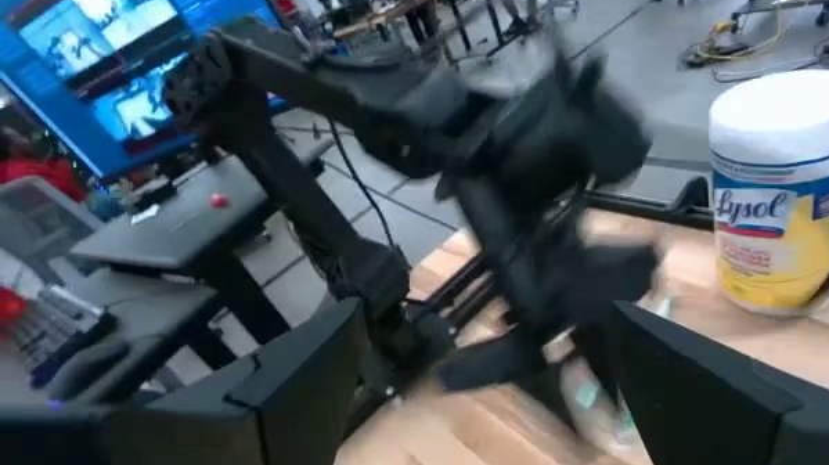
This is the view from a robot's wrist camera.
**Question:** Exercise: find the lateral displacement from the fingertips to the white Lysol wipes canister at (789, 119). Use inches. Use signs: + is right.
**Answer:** 10.0

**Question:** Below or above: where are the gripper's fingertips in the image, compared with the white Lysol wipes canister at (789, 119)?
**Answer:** below

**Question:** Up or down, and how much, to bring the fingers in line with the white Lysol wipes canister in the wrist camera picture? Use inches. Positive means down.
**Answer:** -0.9

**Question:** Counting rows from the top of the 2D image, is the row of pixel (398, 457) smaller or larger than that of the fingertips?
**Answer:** larger

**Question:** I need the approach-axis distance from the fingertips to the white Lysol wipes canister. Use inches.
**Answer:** 10.1

